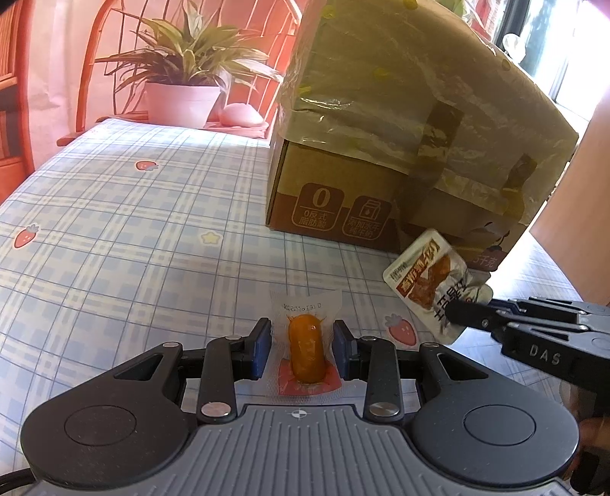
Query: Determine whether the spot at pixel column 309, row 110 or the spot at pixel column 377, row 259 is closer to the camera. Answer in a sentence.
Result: The closer one is the spot at pixel column 309, row 110.
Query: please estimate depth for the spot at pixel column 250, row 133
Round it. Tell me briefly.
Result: Maybe 20 in.
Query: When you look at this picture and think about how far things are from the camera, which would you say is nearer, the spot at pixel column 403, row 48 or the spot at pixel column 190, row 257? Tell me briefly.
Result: Should be the spot at pixel column 403, row 48.
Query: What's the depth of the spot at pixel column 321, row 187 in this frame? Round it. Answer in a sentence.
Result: Its depth is about 8 in.
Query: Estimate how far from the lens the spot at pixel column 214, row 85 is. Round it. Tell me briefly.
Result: About 17 in.
